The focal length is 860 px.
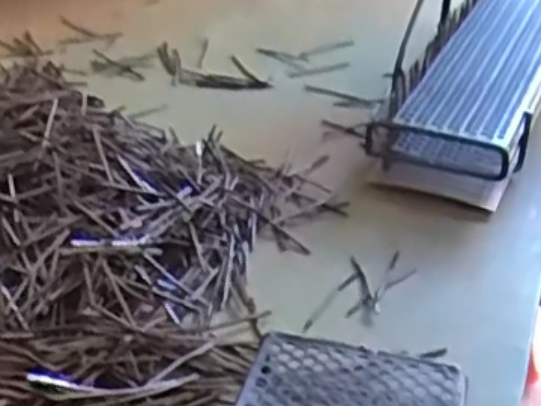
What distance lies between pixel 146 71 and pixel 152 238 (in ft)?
1.604

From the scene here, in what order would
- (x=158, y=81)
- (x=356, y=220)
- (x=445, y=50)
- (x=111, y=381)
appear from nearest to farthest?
(x=111, y=381), (x=356, y=220), (x=445, y=50), (x=158, y=81)

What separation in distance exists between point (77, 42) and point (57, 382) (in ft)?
2.492

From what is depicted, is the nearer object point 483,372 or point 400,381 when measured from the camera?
point 400,381

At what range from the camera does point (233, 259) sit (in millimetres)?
839

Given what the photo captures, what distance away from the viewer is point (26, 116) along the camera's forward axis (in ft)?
2.830

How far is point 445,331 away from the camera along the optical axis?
2.502 feet

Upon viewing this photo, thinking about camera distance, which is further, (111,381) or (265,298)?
(265,298)

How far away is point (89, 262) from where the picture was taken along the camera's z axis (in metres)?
0.748

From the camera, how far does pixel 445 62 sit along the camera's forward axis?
107.7 cm

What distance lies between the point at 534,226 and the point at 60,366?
1.676 feet

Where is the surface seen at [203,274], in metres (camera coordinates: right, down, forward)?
(-0.063, 0.067, 0.808)

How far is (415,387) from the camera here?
578 mm

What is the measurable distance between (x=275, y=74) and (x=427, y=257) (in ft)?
1.666

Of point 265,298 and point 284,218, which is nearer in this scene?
point 265,298

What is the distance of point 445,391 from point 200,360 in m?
0.221

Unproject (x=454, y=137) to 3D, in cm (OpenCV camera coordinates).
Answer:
(19.5, -6.9, 90.7)

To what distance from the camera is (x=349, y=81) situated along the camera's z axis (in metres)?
1.270

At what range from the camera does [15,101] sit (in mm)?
896

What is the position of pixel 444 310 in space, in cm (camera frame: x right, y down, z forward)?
(16.1, 10.0, 79.5)

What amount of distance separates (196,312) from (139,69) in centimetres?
57.1

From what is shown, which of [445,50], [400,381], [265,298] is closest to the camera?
[400,381]

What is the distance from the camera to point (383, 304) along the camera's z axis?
78.4 centimetres
